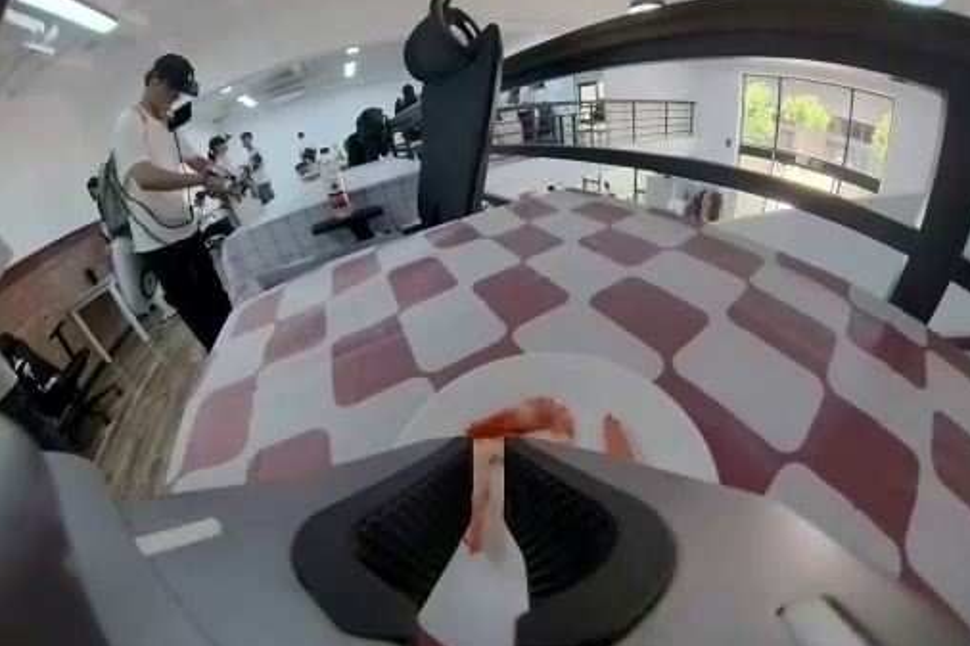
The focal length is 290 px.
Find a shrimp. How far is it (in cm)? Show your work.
Position in the image: (551, 416)
Edges: (488, 417), (572, 421)
Span in pixels = sqrt((572 - 488)**2 + (421 - 417)**2) = 84 px
Actual span ~ 4.4 cm
Depth = focal length * actual span / span in pixels = 290 * 4.4 / 84 = 15.2 cm
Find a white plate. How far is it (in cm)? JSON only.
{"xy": [666, 439], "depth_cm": 11.7}
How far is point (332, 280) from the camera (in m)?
0.341
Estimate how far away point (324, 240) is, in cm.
91.2
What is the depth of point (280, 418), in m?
0.171
